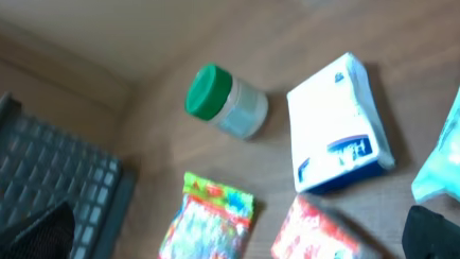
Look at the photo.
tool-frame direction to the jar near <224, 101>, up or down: down
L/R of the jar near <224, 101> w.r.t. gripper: left
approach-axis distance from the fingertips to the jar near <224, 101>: 0.270 metres
